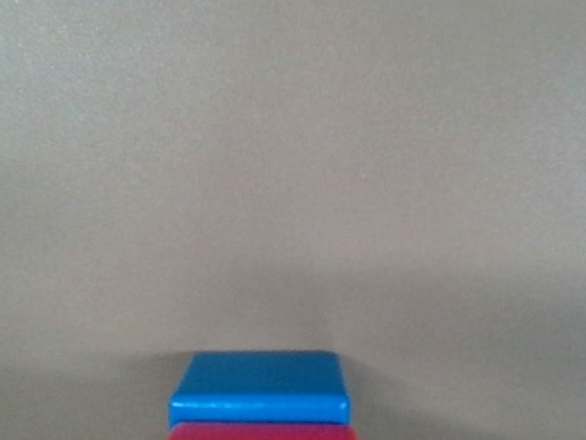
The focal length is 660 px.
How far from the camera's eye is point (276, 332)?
0.712 feet

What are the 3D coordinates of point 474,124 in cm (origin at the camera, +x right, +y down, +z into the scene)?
(5.9, -3.0, 21.3)

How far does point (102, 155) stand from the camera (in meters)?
0.213

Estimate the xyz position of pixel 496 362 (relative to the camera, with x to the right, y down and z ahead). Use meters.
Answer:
(0.069, 0.049, 0.219)

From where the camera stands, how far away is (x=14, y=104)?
21.1cm

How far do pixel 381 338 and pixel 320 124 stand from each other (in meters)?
0.073

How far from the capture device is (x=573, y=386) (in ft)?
0.722

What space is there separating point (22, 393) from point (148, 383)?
0.139ft

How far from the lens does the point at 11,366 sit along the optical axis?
0.711 ft

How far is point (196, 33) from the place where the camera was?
0.690 feet

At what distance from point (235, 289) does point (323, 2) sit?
0.095 metres

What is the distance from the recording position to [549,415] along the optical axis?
221 mm

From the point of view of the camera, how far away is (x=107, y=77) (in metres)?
0.211

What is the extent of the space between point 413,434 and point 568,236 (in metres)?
0.084

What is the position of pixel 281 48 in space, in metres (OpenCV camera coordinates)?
(-0.004, -0.054, 0.211)

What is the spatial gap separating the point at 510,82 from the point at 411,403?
11.1 cm

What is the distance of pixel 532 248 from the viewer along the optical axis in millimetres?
216

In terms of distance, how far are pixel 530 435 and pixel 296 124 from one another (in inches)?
5.23
